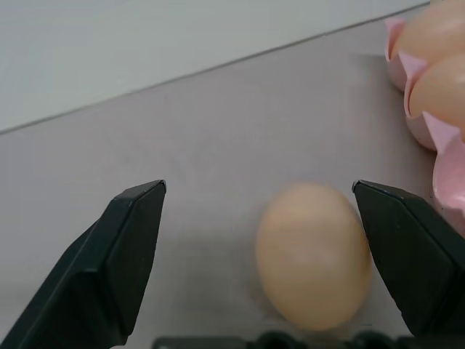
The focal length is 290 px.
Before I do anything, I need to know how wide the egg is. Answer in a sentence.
I'd say 3.5 cm.
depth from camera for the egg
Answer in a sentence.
Its depth is about 8.3 cm.
